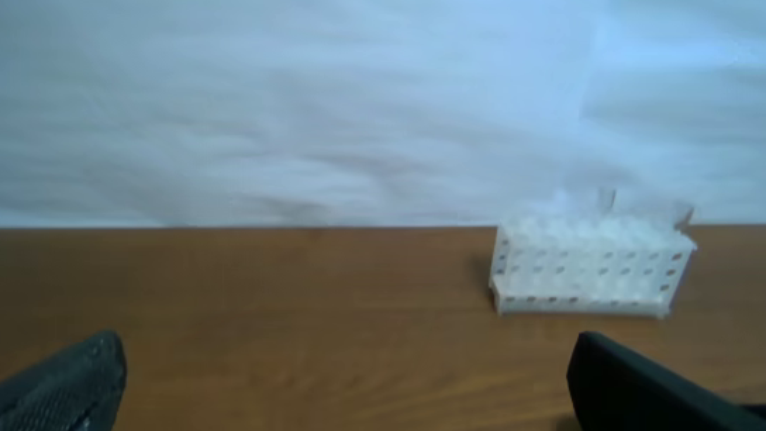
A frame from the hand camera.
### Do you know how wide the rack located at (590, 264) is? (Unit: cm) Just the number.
9.9

